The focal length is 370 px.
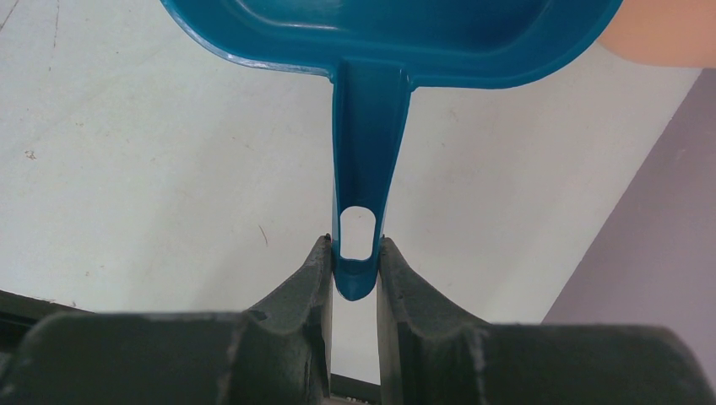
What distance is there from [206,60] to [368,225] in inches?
5.19

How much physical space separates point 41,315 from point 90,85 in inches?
5.05

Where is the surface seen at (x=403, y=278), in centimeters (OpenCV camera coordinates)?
(1.1, 2.0, 9.9)

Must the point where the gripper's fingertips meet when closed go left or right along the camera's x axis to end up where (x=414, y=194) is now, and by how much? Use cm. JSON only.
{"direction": "right", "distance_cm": 3.9}

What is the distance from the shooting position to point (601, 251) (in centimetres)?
35.0

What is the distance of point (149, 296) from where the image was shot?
0.210 metres

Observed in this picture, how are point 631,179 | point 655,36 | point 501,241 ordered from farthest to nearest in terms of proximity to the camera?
point 631,179 > point 501,241 > point 655,36

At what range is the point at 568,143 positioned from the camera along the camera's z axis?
0.294 m

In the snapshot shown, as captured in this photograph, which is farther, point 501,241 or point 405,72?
point 501,241

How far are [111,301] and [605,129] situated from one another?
0.381m

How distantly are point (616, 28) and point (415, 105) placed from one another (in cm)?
14.0

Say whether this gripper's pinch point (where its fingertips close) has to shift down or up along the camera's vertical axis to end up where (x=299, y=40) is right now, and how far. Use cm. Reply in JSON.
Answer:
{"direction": "up", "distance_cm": 6.3}

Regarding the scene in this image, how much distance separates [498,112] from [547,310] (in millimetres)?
206

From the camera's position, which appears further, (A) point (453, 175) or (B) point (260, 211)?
(A) point (453, 175)

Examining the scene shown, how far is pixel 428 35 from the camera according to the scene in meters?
0.107

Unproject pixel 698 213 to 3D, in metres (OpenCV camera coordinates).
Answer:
(0.307, 0.009, 0.327)

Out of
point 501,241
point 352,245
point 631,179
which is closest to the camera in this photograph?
point 352,245

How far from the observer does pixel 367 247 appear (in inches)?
4.86

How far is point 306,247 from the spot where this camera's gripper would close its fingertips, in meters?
0.095

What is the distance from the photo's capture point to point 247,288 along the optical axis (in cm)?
23.0

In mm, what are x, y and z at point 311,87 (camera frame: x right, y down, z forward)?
(-29, -66, 209)

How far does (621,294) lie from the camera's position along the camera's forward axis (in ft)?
1.132

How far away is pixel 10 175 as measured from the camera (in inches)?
6.71

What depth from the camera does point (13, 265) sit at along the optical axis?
18.1cm

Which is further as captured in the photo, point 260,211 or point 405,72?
point 260,211

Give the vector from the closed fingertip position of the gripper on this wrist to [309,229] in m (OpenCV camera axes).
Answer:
(-0.032, 0.000, 0.085)
